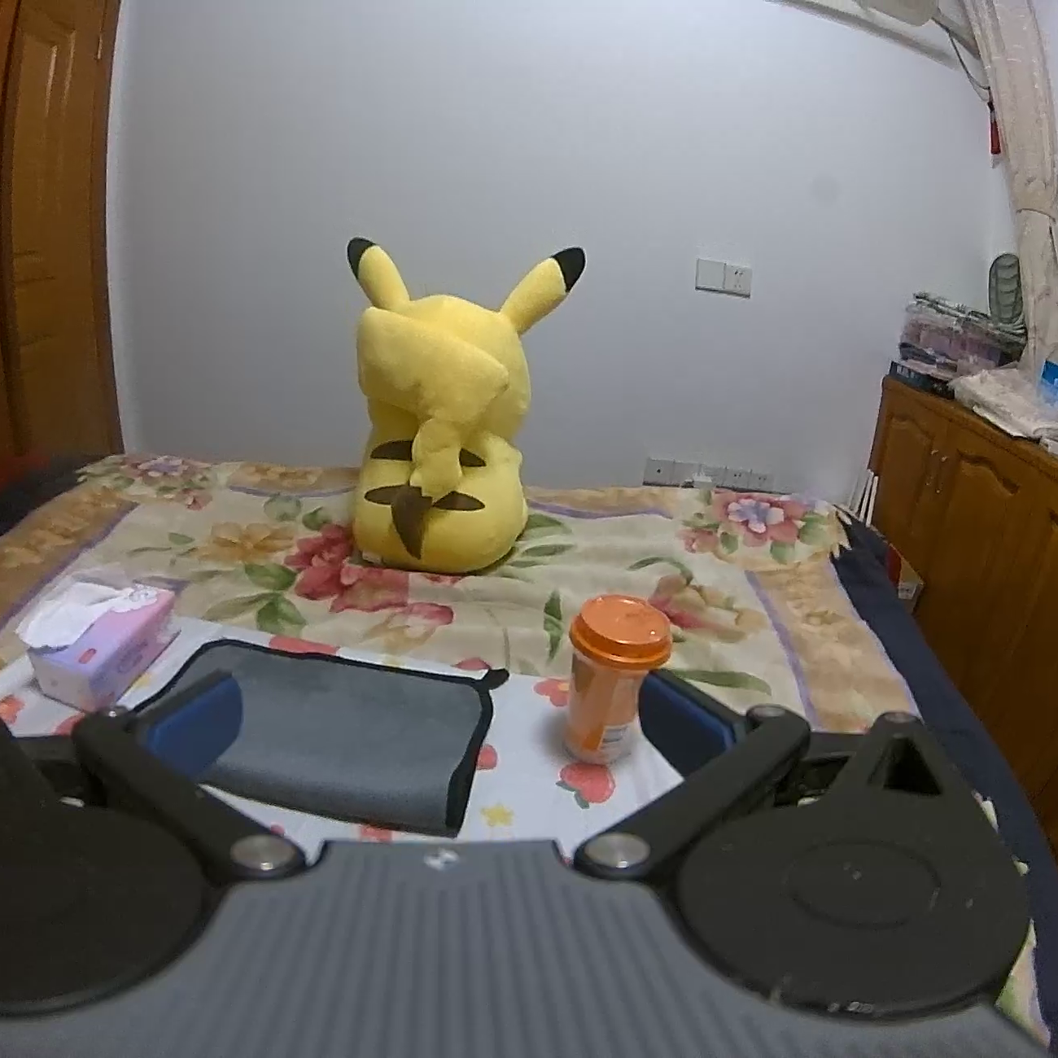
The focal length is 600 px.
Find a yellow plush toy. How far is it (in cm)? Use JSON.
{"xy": [442, 365], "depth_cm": 68.6}
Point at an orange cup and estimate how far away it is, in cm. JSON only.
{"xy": [618, 633], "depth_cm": 42.8}
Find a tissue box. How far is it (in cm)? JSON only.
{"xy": [85, 674], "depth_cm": 46.2}
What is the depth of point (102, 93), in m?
1.369
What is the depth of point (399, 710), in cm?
52.3
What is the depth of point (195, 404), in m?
1.886
